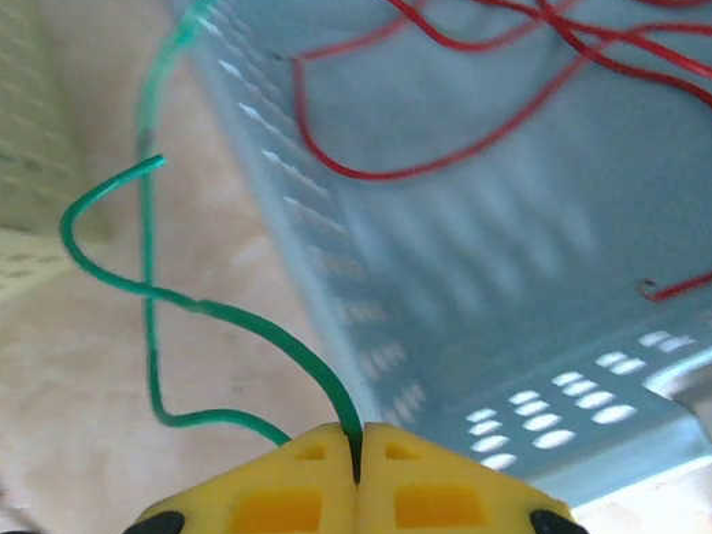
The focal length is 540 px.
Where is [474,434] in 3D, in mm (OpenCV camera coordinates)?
(34, 48, 158)

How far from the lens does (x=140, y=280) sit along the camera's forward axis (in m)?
0.227

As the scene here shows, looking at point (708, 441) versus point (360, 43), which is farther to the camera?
point (360, 43)

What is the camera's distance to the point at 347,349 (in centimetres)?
12.6

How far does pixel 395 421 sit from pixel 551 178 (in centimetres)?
11.4

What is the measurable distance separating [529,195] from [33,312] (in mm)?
215

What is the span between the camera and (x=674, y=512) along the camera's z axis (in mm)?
184

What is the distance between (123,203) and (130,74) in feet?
0.193

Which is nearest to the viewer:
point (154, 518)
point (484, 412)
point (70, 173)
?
point (154, 518)

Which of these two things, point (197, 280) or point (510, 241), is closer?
point (510, 241)

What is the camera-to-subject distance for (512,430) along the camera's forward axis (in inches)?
5.76

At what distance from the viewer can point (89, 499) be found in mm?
223

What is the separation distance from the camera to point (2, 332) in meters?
0.237

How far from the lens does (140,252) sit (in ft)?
0.749

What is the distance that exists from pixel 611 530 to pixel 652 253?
9.7 centimetres

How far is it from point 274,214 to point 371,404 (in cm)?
5.1

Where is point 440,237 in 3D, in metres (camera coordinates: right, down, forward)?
(0.032, -0.011, 0.203)

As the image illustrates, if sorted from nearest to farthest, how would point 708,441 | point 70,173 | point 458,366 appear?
point 708,441 → point 458,366 → point 70,173

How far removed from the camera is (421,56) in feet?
0.688

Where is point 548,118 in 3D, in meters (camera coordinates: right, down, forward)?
(0.072, -0.055, 0.199)

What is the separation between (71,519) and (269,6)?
230 millimetres

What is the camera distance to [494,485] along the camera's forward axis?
71mm

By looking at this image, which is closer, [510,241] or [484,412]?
[484,412]
